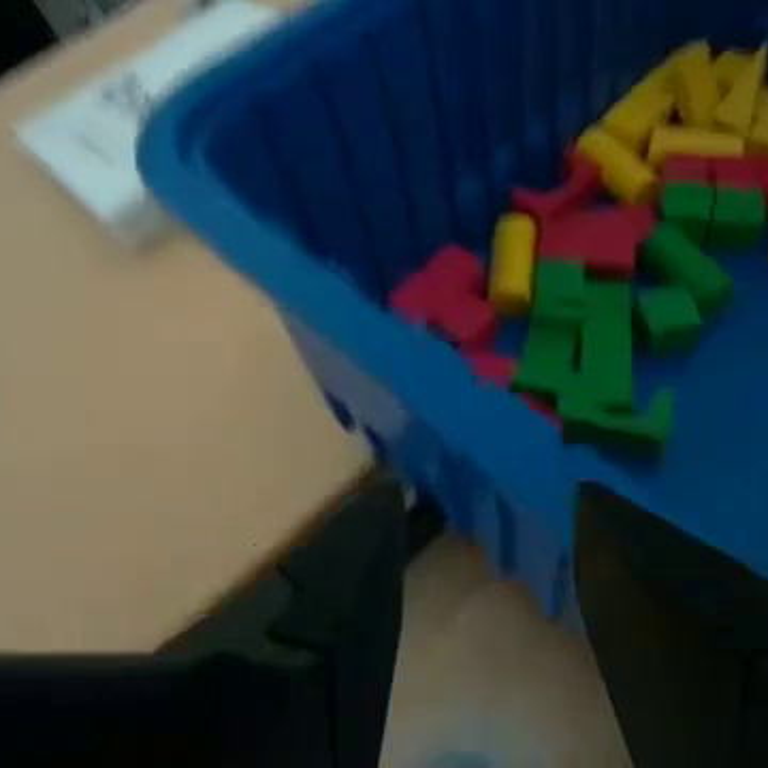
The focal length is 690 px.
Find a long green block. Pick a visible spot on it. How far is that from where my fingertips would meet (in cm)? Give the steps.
Where the fingertips would meet: at (495, 510), depth: about 11.0 cm
Long green block: at (542, 376), depth: about 40.4 cm
Forward = object depth - fingertip depth = 40.4 - 11.0 = 29.4 cm
Right of the fingertips: about 5.5 cm
Down from the fingertips: about -2.7 cm
Distance = sqrt(forward^2 + right^2 + down^2) = sqrt(29.4^2 + 5.5^2 + (-2.7)^2) = 30.0 cm
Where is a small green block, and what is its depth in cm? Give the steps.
Pixel: (690, 199)
Opposite edges: (688, 182), (688, 235)
Apparent span = 235 - 182 = 53 px
Actual span: about 3.6 cm
Distance from the camera = focal length * actual span / apparent span = 690 * 3.6 / 53 = 46.9 cm
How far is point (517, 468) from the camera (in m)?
0.180
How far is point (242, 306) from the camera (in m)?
0.538
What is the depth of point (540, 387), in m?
0.398
